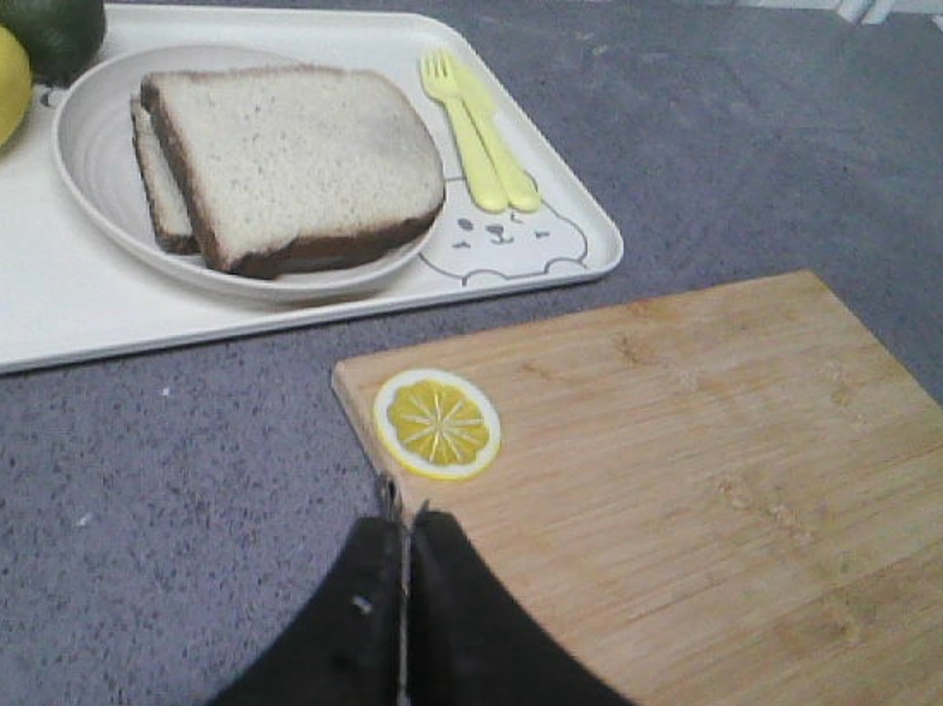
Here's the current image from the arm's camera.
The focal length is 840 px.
Left/right direction to push the bread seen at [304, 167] to the tray seen at [7, 282]: left.
The way the tray seen at [7, 282] must go, vertically in the frame, to land at the bread is up.
